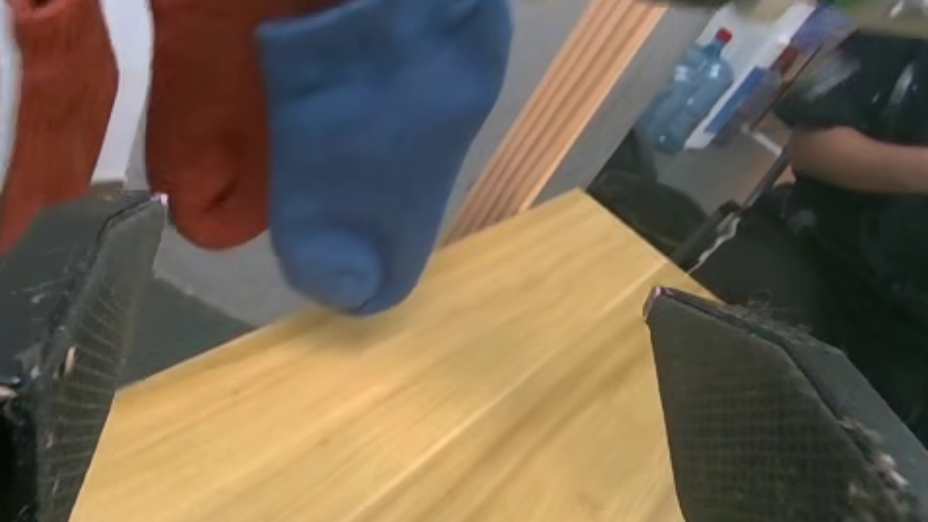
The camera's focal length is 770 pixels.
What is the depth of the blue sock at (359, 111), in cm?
31.9
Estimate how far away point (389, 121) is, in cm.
30.2
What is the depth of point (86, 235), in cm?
7.7
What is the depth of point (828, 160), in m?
0.919
